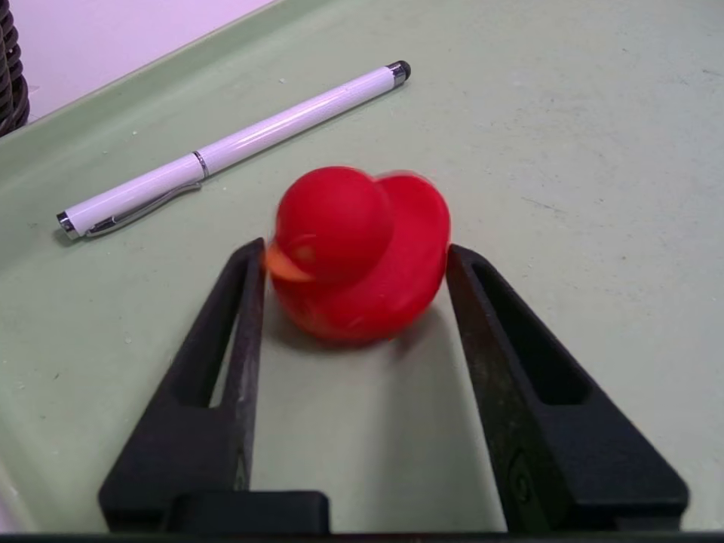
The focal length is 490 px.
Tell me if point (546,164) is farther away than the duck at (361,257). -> yes
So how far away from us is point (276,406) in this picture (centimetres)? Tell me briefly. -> From where the picture was taken, point (276,406) is about 14 centimetres away.
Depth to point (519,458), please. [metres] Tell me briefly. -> Point (519,458) sits 0.09 metres from the camera.
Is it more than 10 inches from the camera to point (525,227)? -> no
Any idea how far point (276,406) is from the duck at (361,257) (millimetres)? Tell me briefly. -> Between point (276,406) and the duck at (361,257), the distance is 51 millimetres.
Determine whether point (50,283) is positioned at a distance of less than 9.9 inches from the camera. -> yes
